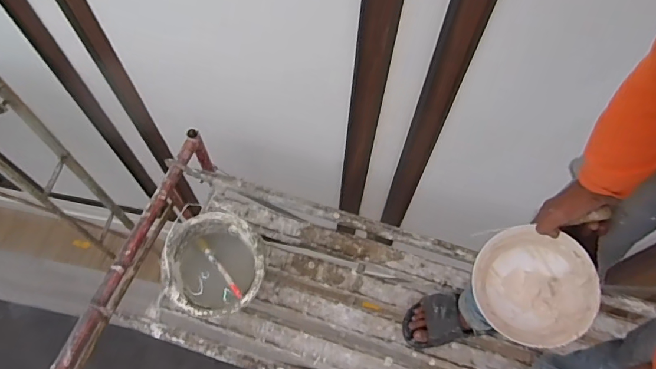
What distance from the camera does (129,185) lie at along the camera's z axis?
2.48 meters

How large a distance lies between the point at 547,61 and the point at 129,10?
3.454 ft

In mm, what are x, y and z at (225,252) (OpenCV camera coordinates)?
(-274, 181, 1134)

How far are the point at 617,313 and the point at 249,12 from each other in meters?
1.29

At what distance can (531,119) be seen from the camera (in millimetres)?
1103

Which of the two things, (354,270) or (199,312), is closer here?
(199,312)

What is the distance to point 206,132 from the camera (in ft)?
4.80

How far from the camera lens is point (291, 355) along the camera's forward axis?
1.11 meters

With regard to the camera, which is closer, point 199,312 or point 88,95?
point 199,312

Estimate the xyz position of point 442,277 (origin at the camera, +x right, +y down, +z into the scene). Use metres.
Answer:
(0.330, 0.270, 1.229)

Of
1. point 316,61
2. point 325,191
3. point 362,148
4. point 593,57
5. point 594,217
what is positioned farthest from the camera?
point 325,191

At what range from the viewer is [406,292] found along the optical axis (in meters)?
1.20

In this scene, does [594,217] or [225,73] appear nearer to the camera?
[594,217]

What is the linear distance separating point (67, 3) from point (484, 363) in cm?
153.8

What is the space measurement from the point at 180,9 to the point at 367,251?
828 millimetres

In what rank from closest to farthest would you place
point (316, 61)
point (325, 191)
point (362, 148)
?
point (316, 61)
point (362, 148)
point (325, 191)

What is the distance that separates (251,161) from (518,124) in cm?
89.5

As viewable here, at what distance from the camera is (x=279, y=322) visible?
46.08 inches

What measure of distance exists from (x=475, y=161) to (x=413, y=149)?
6.92 inches

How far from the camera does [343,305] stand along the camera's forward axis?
119.2 cm

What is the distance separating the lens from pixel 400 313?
1182 millimetres

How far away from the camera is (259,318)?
1.17 metres

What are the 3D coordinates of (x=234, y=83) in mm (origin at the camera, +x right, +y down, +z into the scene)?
(-279, -300, 1268)
